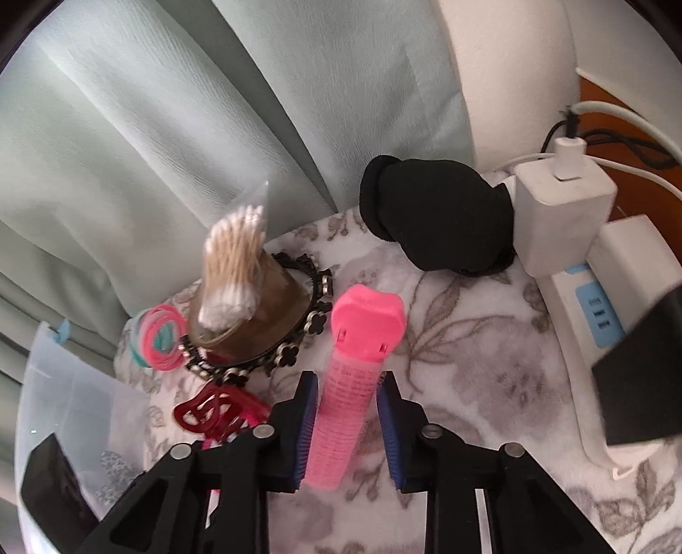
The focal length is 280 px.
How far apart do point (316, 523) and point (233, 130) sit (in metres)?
0.24

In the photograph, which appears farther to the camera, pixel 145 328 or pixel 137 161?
pixel 145 328

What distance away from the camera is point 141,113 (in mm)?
117

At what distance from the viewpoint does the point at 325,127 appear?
0.542ft

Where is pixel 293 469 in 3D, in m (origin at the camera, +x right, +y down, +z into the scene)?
(-0.013, 0.052, 0.062)

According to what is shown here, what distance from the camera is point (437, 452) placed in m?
0.06

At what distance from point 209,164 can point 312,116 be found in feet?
0.25

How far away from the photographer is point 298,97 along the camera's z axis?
0.14m

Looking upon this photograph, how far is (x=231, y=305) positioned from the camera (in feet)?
0.49

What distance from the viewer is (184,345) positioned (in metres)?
0.19

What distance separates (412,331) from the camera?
0.523 ft

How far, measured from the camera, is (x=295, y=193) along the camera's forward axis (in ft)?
0.69

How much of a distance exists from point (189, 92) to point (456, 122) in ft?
0.62

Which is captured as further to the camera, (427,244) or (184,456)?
(427,244)

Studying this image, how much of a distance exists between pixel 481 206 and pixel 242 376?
0.17 m

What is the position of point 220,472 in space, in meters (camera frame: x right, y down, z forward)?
(-0.035, 0.054, 0.059)

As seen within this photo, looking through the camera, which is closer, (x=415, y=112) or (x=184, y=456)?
(x=184, y=456)
